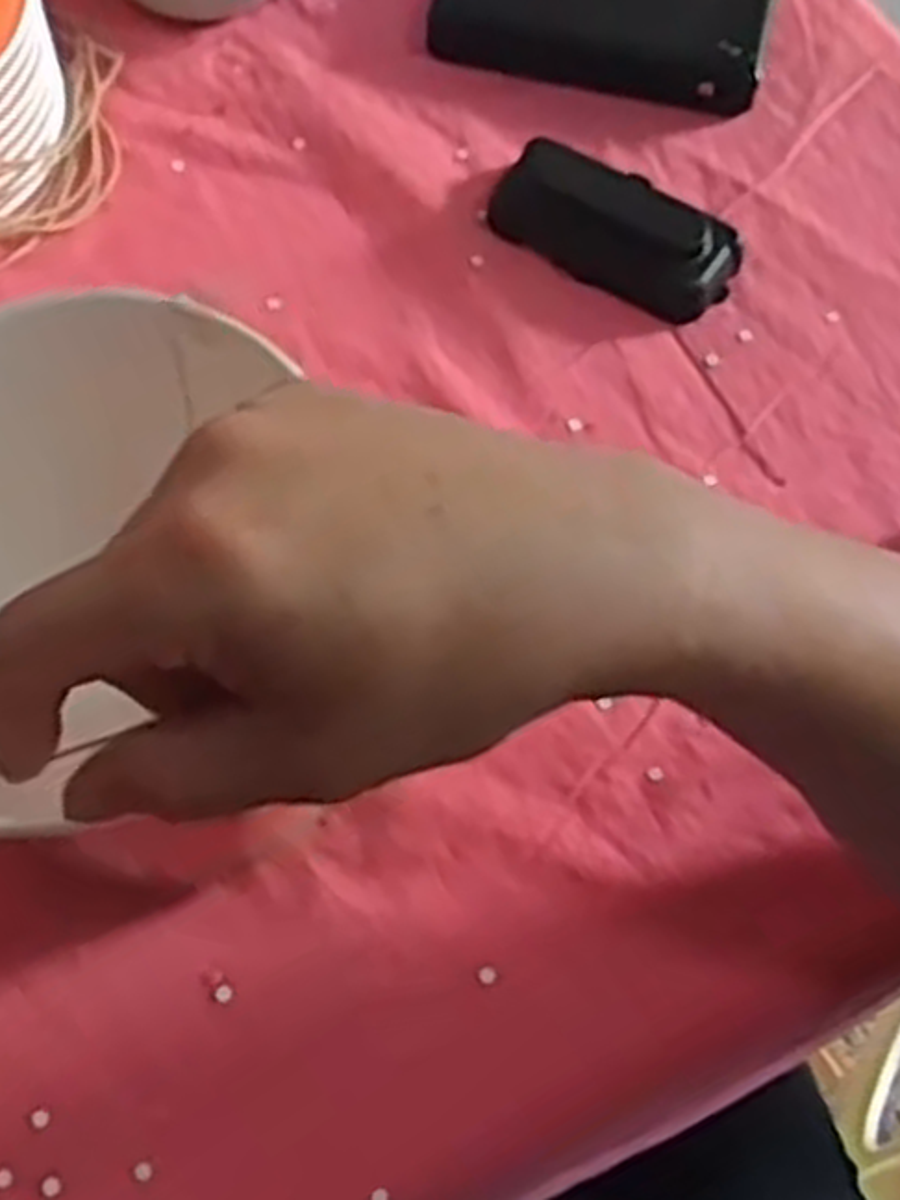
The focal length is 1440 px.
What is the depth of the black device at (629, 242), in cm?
61.5
